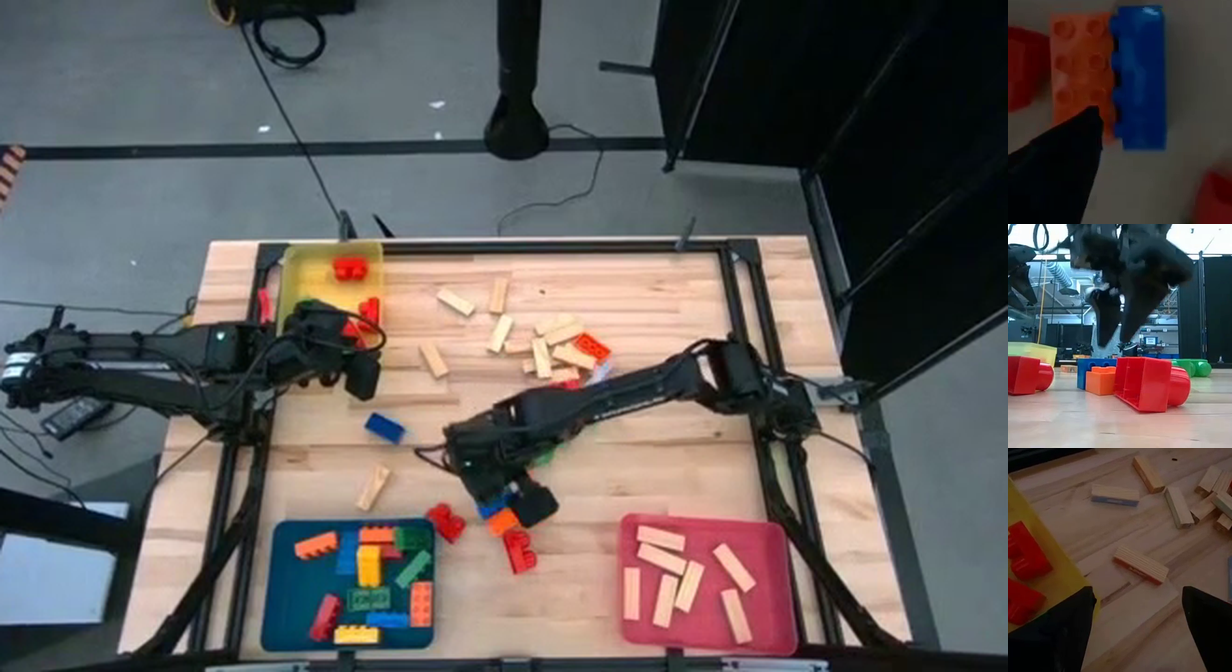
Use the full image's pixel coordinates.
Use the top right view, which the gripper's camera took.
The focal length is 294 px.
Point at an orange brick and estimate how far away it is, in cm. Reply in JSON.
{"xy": [1081, 71], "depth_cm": 13.0}
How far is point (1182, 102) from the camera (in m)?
0.161
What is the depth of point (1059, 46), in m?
0.129
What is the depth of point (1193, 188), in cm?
16.4
